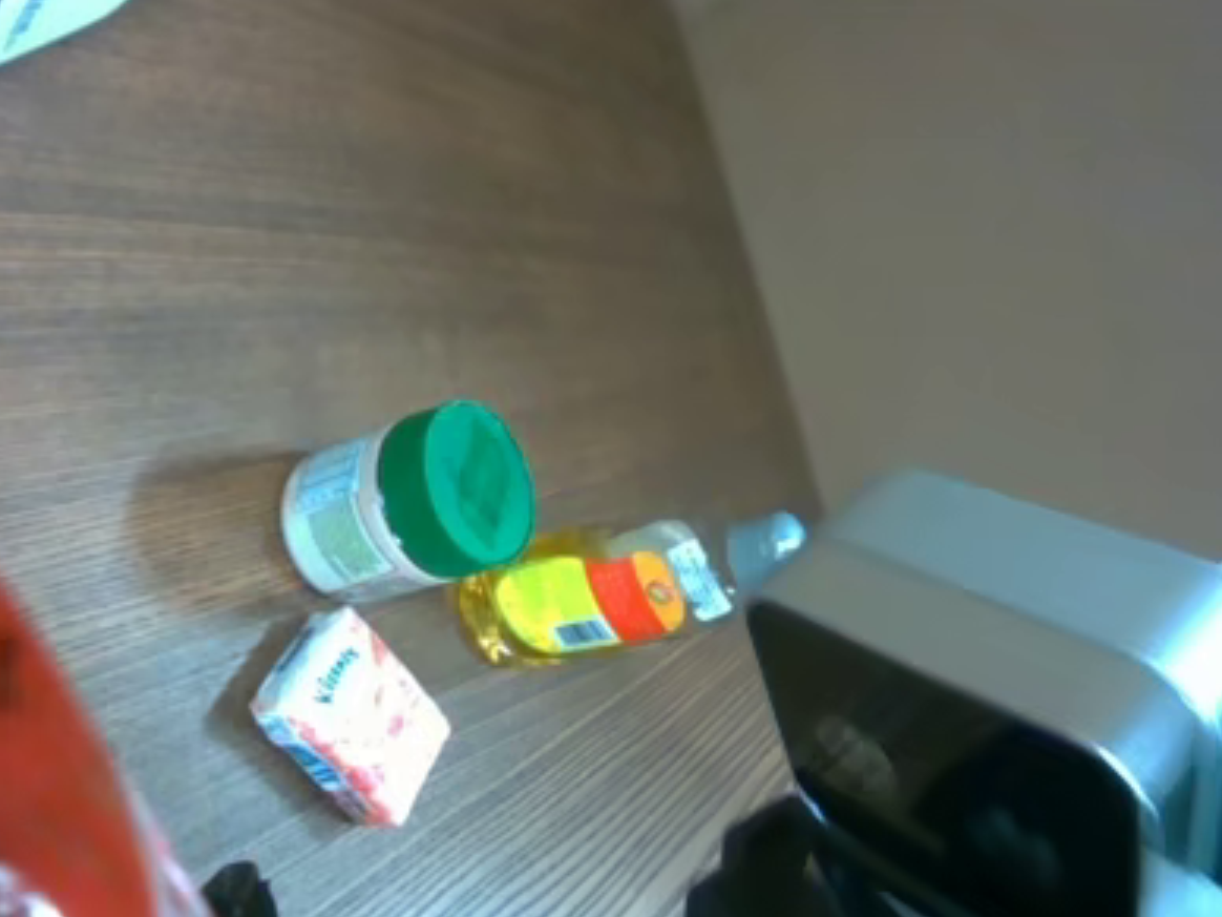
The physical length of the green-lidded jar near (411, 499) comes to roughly 100 millimetres.
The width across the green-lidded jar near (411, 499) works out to 60 millimetres.
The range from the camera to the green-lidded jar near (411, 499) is 368 millimetres.
